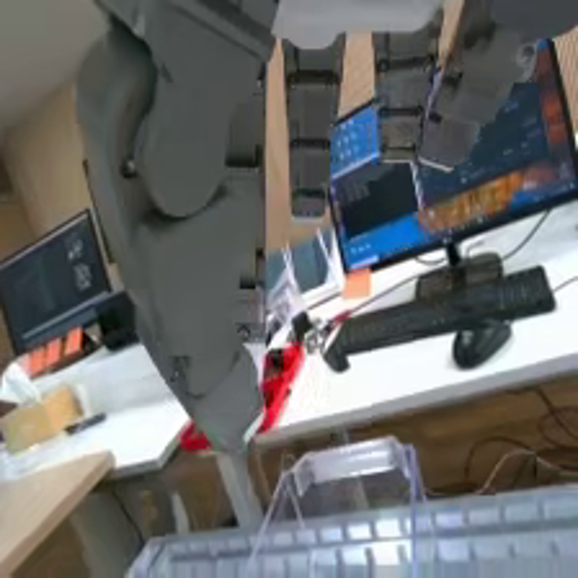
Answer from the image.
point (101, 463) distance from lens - 76 centimetres
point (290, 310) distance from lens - 110 centimetres
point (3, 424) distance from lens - 120 centimetres
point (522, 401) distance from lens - 158 centimetres
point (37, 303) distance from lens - 149 centimetres
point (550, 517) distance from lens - 24 centimetres
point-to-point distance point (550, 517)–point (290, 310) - 88 centimetres
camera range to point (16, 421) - 120 centimetres
